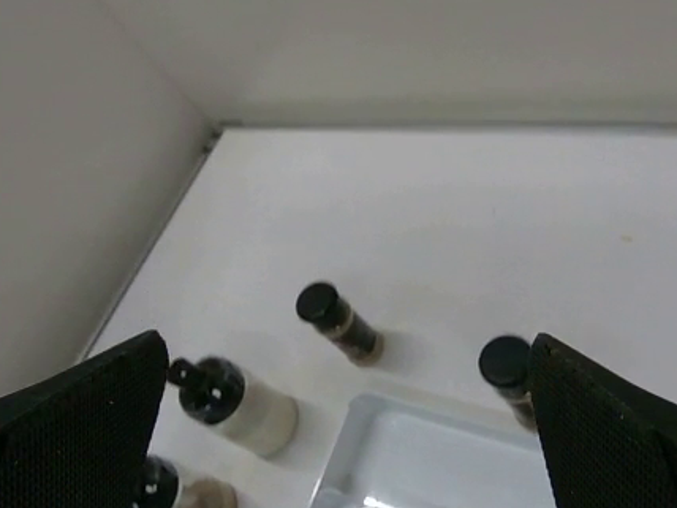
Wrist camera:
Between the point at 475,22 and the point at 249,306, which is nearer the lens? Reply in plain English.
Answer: Between the point at 249,306 and the point at 475,22, the one more in the foreground is the point at 475,22.
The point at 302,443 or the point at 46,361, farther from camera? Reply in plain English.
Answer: Comparing the point at 46,361 and the point at 302,443, the more distant object is the point at 46,361.
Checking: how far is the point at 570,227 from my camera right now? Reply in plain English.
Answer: The point at 570,227 appears at a camera distance of 22.9 inches.
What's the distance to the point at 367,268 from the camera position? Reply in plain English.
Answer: The estimated depth of the point at 367,268 from the camera is 26.6 inches.
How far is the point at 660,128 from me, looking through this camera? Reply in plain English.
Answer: The point at 660,128 sits 23.4 inches from the camera.
